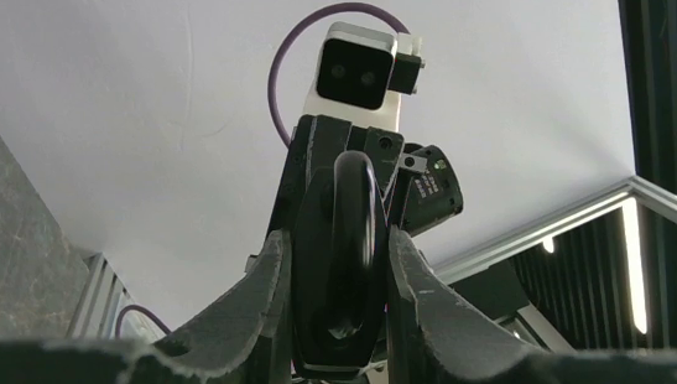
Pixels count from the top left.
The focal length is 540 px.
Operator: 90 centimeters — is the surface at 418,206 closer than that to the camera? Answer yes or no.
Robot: yes
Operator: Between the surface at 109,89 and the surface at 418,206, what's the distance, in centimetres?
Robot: 54.2
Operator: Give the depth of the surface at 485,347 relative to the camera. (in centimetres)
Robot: 7.1
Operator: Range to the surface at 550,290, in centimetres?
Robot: 456.8
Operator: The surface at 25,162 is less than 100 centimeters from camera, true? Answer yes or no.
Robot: yes
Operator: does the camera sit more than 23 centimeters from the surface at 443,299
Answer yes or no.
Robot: no
